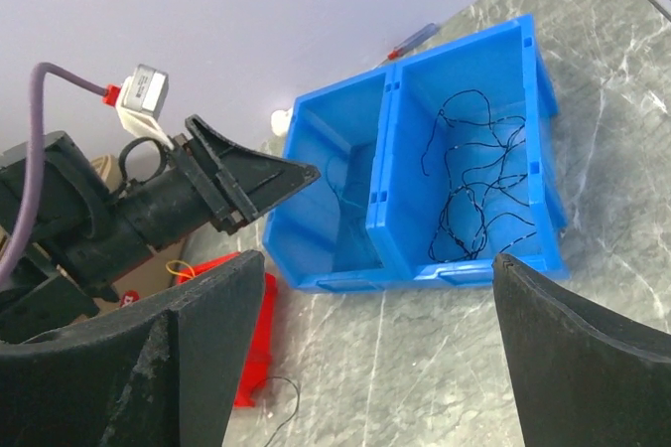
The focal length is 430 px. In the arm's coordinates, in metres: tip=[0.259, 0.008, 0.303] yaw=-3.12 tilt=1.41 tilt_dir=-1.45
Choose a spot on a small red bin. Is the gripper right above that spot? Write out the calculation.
Small red bin: pixel (257, 362)
Where the gripper would land: (567, 371)
Offset right in the image ≈ -0.358 m
Offset up in the image ≈ 0.034 m
Image right, in the arm's axes = (cos(yaw), sin(yaw)) = (cos(-3.12), sin(-3.12)) = (-1.000, -0.022)
Image up, in the arm's axes = (-sin(yaw), cos(yaw)) = (0.022, -1.000)
Move = offset right × image right + offset up × image up = -0.358 × (-1.000, -0.022) + 0.034 × (0.022, -1.000) = (0.359, -0.026) m
Target = tip + move = (0.259, 0.008) + (0.359, -0.026) = (0.618, -0.018) m
Distance to move = √(0.359² + (-0.026)²) = 0.360 m
Lined up (within 0.02 m)? 0.360 ≥ 0.02, so no
